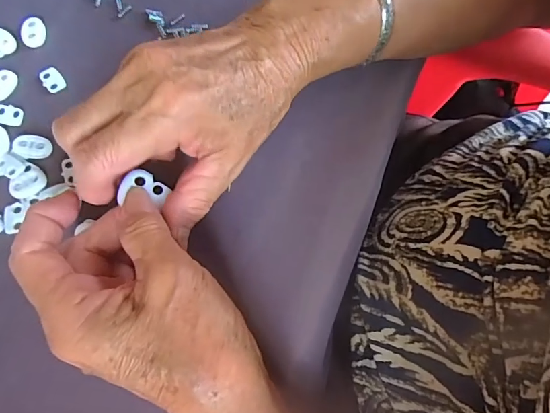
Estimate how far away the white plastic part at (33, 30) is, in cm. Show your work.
Endpoints: (33, 16), (33, 48)
Physical span ≈ 2.2 cm
Apparent span = 48 - 16 = 32 px
Focal length ≈ 420 px
Distance from the camera = focal length × physical span / apparent span = 420 × 2.2 / 32 = 28.9 cm
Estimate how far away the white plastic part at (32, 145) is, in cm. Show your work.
Endpoints: (11, 146), (53, 146)
Physical span ≈ 2.6 cm
Apparent span = 53 - 11 = 42 px
Distance from the camera = focal length × physical span / apparent span = 420 × 2.6 / 42 = 26.0 cm
